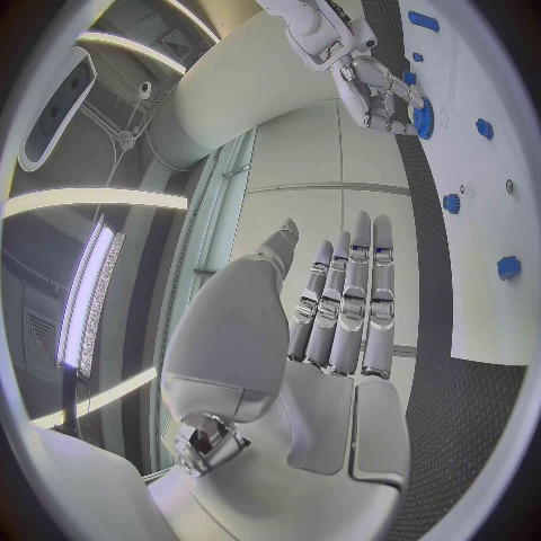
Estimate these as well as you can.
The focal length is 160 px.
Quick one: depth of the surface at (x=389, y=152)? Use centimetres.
around 94.0 centimetres
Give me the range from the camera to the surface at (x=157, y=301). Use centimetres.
around 132.4 centimetres
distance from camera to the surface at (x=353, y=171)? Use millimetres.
around 1043 millimetres
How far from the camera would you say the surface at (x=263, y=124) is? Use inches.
around 64.2 inches
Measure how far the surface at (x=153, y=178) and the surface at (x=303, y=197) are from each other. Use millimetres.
around 1721 millimetres
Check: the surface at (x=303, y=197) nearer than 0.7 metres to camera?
no
